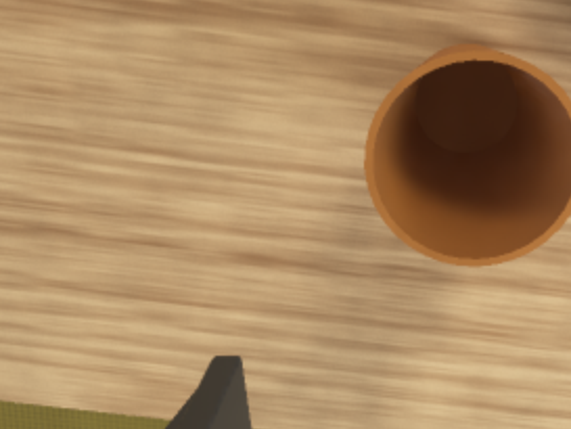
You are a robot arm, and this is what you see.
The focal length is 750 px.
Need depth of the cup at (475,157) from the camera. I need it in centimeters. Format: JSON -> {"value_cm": 34.7}
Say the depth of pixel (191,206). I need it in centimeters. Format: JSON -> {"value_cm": 39.7}
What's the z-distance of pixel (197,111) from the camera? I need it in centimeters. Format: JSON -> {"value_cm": 37.9}
